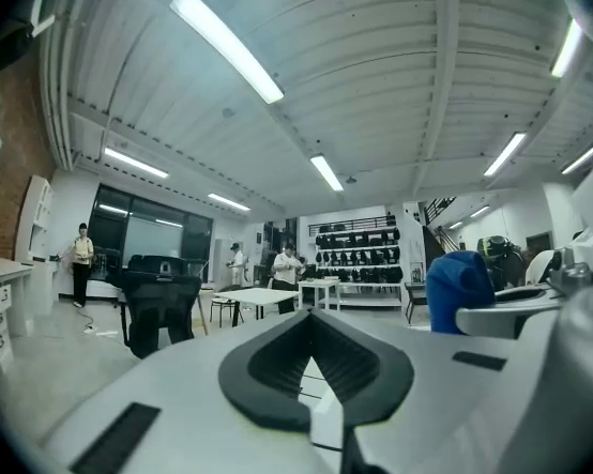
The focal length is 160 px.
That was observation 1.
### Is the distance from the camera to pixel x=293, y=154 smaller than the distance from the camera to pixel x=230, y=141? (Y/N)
N.

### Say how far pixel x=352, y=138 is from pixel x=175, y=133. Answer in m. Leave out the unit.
2.63

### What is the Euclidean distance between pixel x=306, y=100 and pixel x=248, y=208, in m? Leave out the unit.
2.92

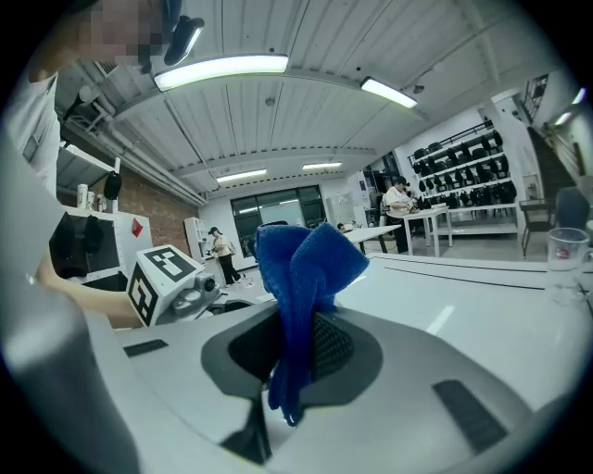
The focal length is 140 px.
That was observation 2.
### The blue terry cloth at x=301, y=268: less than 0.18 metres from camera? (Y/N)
Y.

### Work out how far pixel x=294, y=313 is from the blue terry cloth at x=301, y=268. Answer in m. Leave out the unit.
0.03

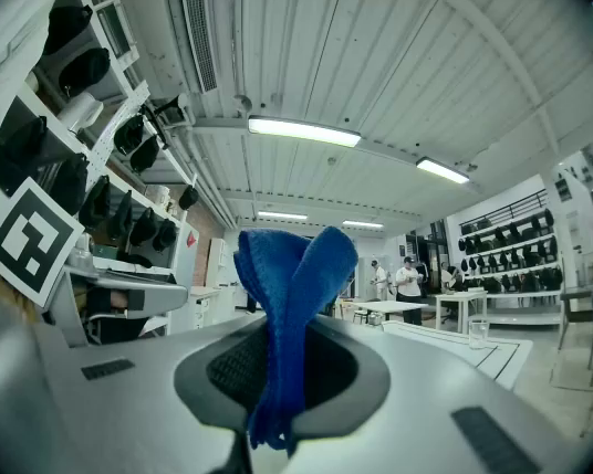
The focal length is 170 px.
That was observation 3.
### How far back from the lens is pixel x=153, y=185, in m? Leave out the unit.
1.36

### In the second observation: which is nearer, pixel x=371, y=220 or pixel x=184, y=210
pixel x=184, y=210

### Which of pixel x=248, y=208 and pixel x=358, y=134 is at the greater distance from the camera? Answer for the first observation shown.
pixel x=248, y=208

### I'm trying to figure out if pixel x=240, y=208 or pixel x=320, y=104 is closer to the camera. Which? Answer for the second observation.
pixel x=320, y=104

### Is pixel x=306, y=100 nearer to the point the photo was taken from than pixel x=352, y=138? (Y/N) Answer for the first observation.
Y.

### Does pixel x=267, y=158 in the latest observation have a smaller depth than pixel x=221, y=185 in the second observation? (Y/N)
Y.

